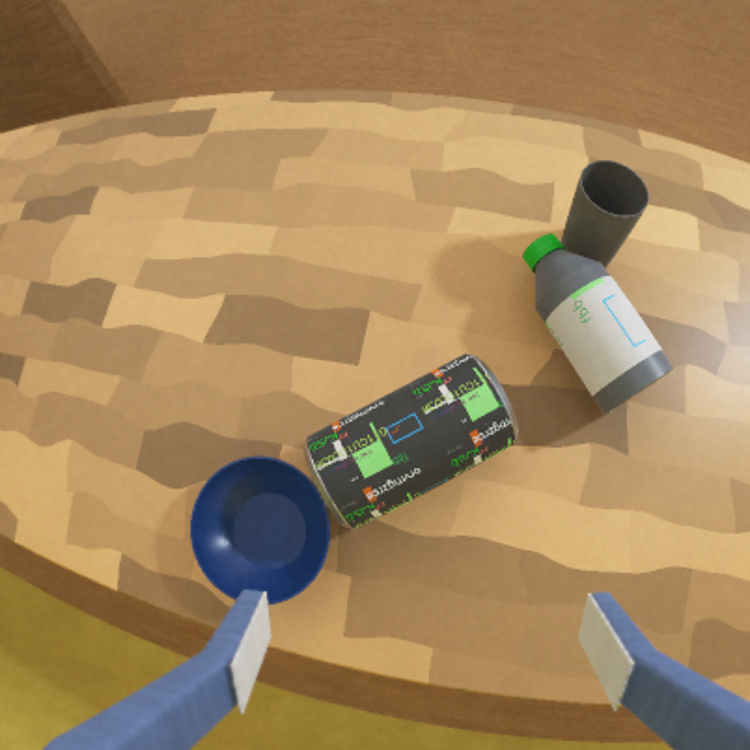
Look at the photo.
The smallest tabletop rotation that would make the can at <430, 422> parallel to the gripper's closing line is 29°.
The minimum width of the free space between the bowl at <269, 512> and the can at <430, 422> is 0.6 cm.
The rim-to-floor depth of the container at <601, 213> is 7.9 cm.
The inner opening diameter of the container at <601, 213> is 4.8 cm.
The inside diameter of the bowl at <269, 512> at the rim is 9.6 cm.
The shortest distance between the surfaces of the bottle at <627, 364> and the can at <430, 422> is 6.1 cm.
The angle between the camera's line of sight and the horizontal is 71°.
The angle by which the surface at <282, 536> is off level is 0°.
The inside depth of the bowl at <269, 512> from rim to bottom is 2.5 cm.
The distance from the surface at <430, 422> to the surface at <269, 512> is 13.8 cm.
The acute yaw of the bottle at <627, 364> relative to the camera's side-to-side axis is 62°.
